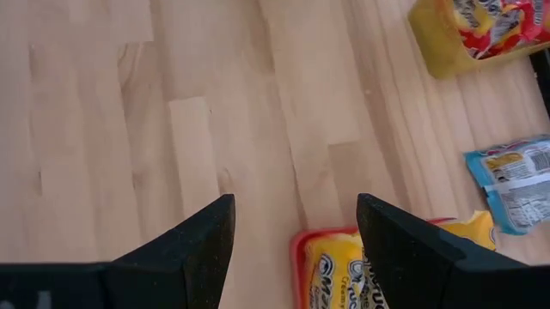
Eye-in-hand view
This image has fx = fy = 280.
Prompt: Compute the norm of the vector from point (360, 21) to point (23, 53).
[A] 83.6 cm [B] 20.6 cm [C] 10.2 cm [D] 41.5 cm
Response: [D]

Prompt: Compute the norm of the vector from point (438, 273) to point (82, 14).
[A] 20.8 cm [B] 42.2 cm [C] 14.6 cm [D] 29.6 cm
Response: [B]

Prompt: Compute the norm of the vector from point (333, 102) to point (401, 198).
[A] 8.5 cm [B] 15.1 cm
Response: [B]

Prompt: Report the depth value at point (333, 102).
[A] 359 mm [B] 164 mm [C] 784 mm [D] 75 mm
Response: [A]

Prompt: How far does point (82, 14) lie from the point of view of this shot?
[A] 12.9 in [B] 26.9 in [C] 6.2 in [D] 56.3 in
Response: [A]

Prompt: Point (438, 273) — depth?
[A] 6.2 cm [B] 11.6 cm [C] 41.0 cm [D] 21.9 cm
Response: [A]

